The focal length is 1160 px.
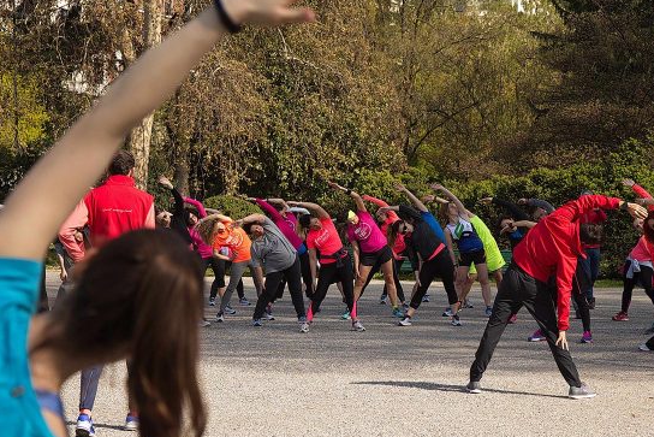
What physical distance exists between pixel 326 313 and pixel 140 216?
11.0 meters

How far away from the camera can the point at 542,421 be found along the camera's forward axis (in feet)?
27.6

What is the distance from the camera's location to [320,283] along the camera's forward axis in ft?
50.3

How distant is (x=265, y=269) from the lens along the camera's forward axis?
591 inches

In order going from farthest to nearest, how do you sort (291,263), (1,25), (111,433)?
1. (1,25)
2. (291,263)
3. (111,433)

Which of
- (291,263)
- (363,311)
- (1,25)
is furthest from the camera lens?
(1,25)

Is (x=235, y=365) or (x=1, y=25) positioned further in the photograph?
(x=1, y=25)

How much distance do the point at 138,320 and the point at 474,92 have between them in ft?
136

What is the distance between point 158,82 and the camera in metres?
1.96

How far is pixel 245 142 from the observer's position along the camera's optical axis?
25.5 m

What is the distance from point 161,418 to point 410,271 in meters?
28.4

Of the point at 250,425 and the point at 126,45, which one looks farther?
the point at 126,45

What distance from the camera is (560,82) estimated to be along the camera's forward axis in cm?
3622

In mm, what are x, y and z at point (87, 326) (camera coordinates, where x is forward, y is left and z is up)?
(1800, 371, -167)

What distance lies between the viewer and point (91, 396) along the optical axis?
7.67m

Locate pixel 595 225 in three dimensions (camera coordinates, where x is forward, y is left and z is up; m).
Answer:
(13.37, -3.10, -0.08)

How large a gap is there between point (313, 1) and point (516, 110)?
1562 cm

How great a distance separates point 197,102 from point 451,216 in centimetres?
752

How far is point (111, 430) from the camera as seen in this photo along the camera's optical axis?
805cm

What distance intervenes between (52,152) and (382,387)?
8.36 m

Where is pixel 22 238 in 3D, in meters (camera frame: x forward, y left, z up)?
(1.86, 0.49, -0.03)

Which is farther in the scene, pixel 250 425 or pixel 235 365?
pixel 235 365

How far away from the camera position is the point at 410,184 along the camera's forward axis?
34036 millimetres
